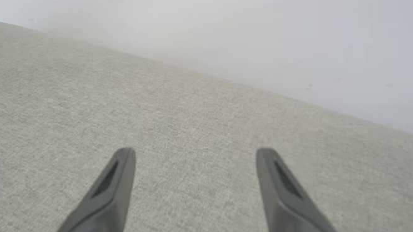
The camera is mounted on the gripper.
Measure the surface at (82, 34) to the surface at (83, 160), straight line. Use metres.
0.542 m
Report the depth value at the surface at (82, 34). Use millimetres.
659 mm
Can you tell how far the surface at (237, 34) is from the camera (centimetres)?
52.1 cm
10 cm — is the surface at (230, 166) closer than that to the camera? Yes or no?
no
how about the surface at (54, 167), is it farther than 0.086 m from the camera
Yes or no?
yes
